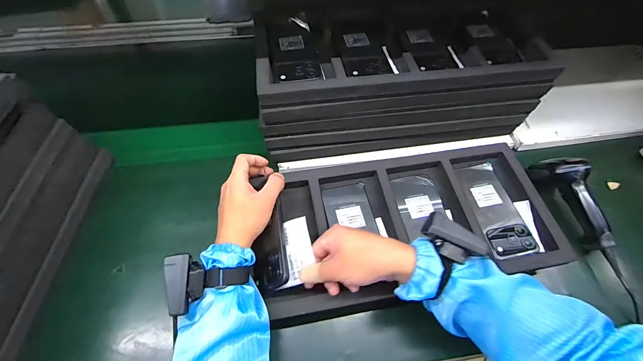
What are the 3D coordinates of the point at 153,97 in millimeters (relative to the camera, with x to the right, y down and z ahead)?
(-390, -194, 693)

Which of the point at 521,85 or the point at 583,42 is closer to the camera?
the point at 521,85

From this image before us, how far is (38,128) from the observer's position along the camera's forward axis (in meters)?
0.42

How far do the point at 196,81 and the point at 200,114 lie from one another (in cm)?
7.9

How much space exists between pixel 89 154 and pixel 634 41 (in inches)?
46.37

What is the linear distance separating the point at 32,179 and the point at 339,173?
43.5 centimetres

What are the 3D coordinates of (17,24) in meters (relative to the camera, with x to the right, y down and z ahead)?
(-1.075, -0.552, 1.054)

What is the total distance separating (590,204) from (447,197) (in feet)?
0.71

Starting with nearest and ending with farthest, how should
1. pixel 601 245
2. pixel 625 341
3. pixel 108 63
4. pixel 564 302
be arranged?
pixel 625 341 < pixel 564 302 < pixel 601 245 < pixel 108 63

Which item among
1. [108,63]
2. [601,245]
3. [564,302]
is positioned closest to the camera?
[564,302]

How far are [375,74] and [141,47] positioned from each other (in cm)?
53.4

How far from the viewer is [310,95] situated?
17.44 inches

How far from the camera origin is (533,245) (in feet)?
1.44

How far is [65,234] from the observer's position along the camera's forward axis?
463 millimetres

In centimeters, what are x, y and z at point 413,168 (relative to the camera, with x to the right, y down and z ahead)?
(15.8, -2.1, 51.2)

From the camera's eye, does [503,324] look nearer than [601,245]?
Yes

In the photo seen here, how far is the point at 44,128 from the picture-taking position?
0.43 m

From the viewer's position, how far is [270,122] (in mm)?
463

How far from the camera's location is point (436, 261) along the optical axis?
319 mm

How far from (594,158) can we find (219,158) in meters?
0.70

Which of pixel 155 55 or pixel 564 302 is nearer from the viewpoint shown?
pixel 564 302

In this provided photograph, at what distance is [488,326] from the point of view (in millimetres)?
322

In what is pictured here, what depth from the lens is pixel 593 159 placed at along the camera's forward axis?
0.55 m
